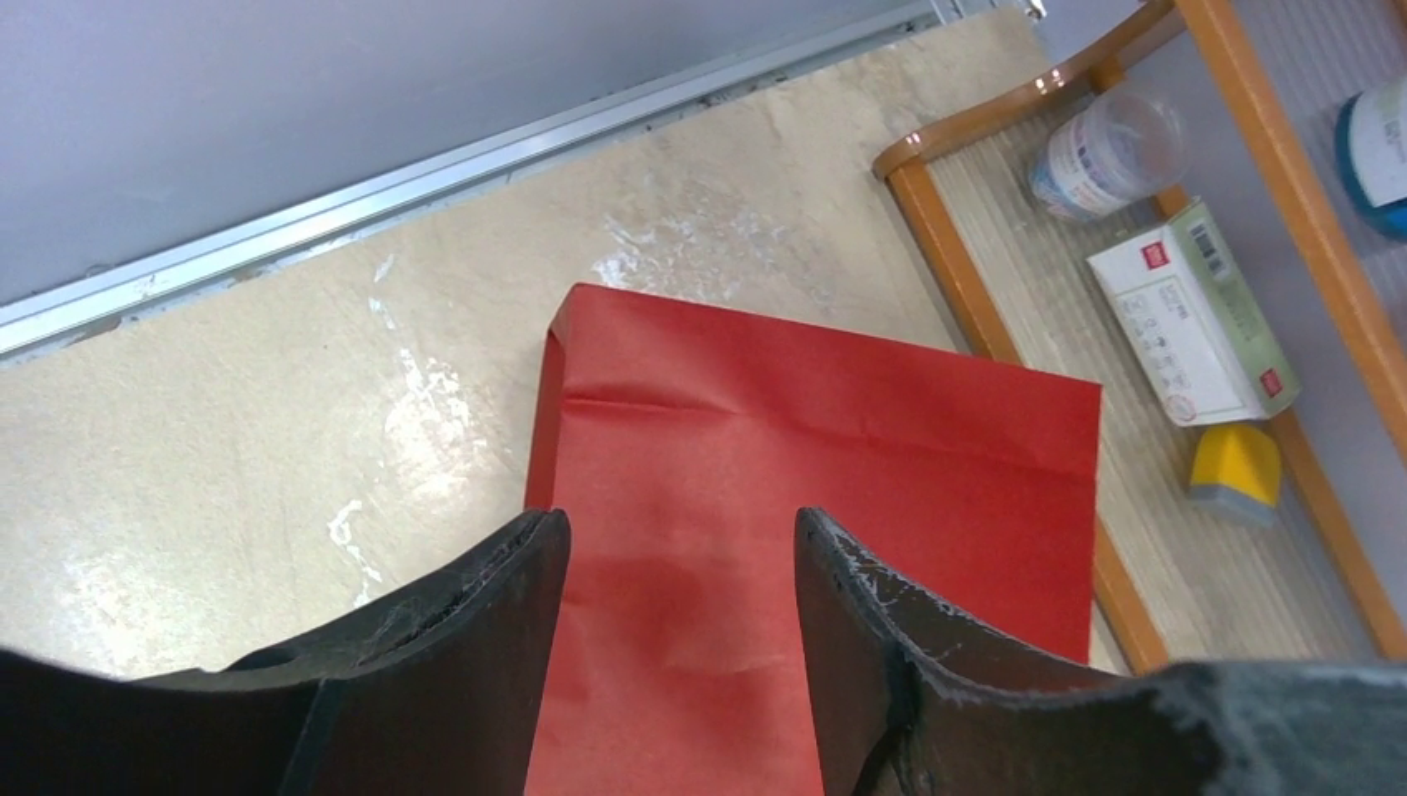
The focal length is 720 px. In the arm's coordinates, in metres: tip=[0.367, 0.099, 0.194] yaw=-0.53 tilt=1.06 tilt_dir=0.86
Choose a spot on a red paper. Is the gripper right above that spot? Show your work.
Red paper: at (725, 418)
Going straight down, the gripper lands at: (602, 527)
Error right in the image ~ 0.040 m
Error up in the image ~ 0.039 m
Image right, in the arm's axes = (cos(yaw), sin(yaw)) = (cos(-0.53), sin(-0.53)) = (0.863, -0.506)
Image up, in the arm's axes = (-sin(yaw), cos(yaw)) = (0.506, 0.863)
Move = error right * image right + error up * image up = 0.040 * (0.863, -0.506) + 0.039 * (0.506, 0.863) = (0.054, 0.013) m
Goal = tip + move = (0.367, 0.099) + (0.054, 0.013) = (0.421, 0.112) m
Length of the move = sqrt(0.054**2 + 0.013**2) = 0.056 m
Lined up (within 0.02 m)? 0.056 >= 0.02, so no
